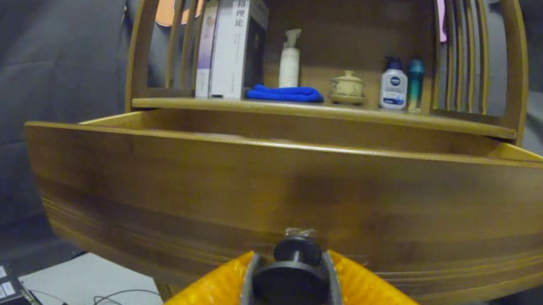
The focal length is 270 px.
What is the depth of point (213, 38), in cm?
47.1
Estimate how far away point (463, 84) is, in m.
0.425
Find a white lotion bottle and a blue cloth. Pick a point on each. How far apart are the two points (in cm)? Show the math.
White lotion bottle: at (291, 52), depth ≈ 57.6 cm
Blue cloth: at (298, 93), depth ≈ 49.8 cm
Gap across the image ≈ 13.6 cm
Depth gap = 57.6 - 49.8 = 7.8 cm
Straight-line distance = √(gap across the image² + depth gap²) = √(13.6² + 7.8²) = 15.7 cm
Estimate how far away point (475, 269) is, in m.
0.141
